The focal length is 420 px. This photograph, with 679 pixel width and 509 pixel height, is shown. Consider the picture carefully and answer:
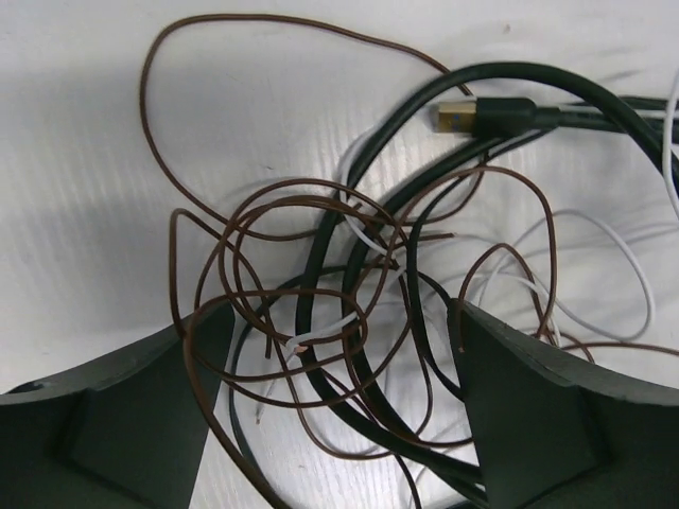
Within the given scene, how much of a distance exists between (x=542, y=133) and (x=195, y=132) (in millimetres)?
121

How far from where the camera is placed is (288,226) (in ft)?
0.467

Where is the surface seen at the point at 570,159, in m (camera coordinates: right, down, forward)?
(0.092, -0.039, 0.148)

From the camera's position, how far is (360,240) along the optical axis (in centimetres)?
14.3

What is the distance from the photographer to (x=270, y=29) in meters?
0.128

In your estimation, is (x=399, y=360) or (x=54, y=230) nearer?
(x=54, y=230)

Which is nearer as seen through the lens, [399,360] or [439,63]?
[439,63]

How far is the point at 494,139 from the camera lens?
0.461ft

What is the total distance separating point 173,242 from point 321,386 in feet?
0.235

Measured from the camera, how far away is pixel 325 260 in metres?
0.147

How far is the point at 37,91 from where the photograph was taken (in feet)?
0.408

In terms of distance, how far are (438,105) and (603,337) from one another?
0.391 ft

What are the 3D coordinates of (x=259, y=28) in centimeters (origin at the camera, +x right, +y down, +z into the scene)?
(-2.0, -7.4, 12.7)

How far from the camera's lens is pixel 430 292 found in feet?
0.502

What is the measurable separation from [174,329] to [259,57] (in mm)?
88

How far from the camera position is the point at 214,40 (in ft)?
0.416

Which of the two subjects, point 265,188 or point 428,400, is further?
point 428,400

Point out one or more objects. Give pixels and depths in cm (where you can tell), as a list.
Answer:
- gold plug (457, 116): 13.6 cm
- white wire (642, 278)
